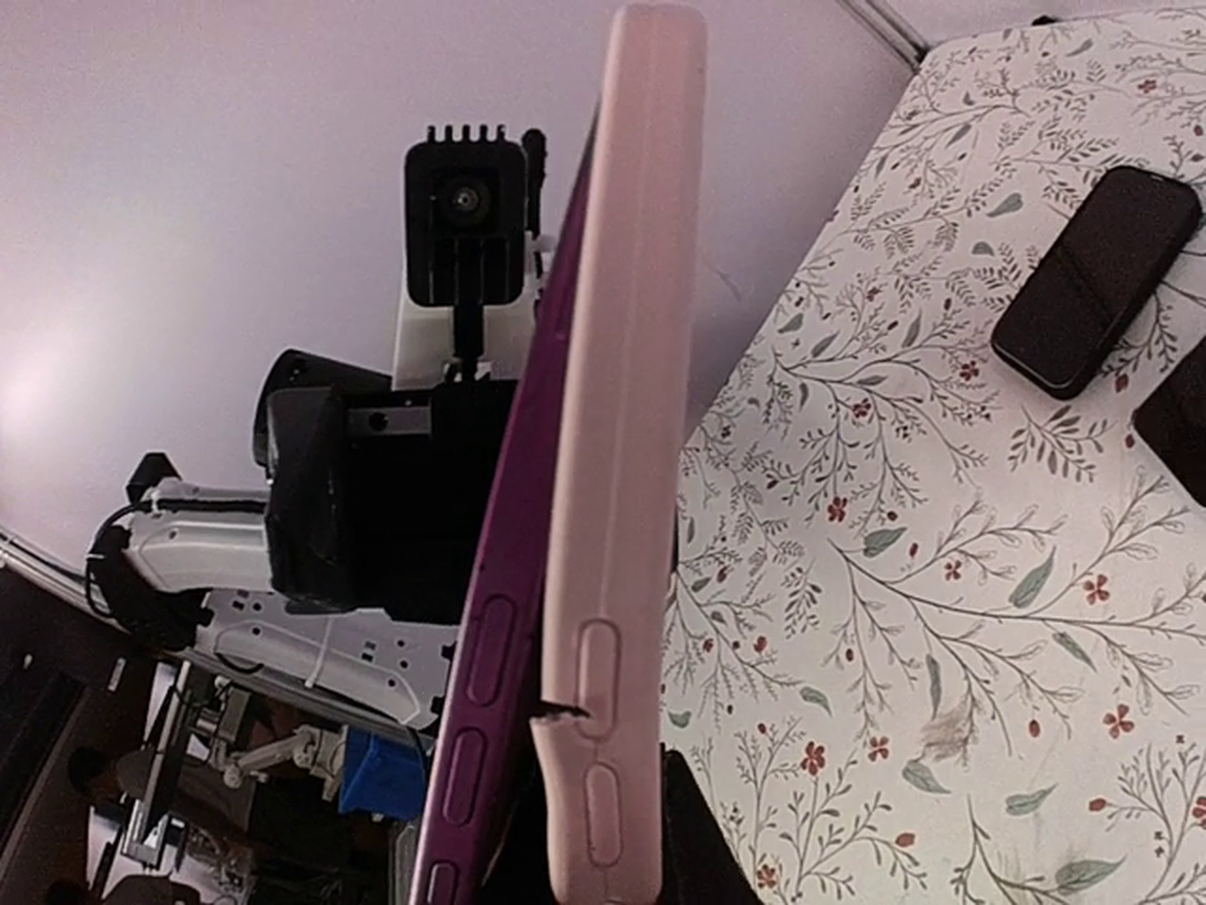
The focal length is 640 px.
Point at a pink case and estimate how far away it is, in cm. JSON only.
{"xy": [626, 385], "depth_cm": 6.1}
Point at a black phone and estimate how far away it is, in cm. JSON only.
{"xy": [1124, 236], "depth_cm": 26.1}
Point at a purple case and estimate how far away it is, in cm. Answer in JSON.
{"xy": [496, 664], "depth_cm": 6.1}
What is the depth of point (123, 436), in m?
0.562
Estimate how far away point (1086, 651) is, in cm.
22.1
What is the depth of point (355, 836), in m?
2.606
